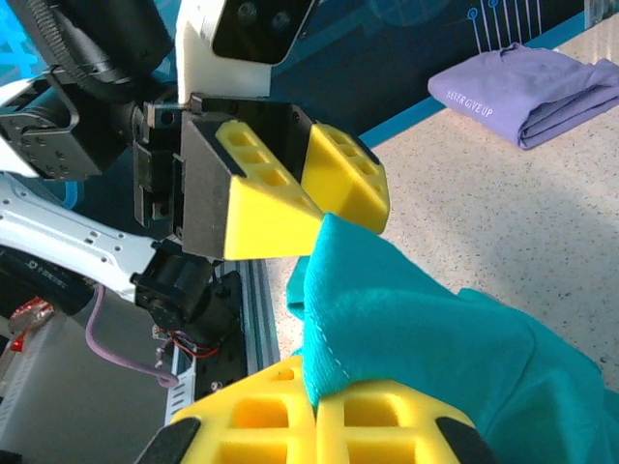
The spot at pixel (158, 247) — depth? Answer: Close to 0.434 m.
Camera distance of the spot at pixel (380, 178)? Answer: 0.181 m or so.
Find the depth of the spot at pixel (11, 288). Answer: The spot at pixel (11, 288) sits about 0.787 m away.
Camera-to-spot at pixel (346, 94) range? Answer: Somewhere near 0.678 m.
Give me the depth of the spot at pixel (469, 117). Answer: That's 0.570 m.
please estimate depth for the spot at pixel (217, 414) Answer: 0.065 m, roughly.
